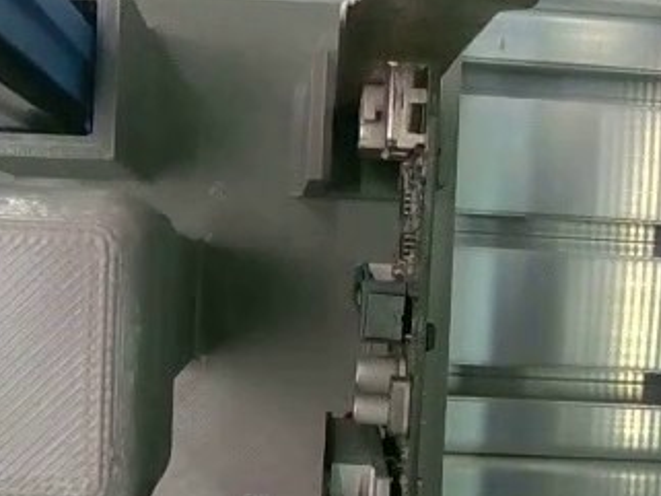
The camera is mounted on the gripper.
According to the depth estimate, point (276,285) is 21 centimetres from the camera.
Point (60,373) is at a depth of 6 centimetres.
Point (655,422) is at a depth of 22 centimetres.
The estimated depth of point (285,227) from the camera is 21 centimetres.
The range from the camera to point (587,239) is 22 centimetres.
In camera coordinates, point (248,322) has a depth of 21 centimetres.
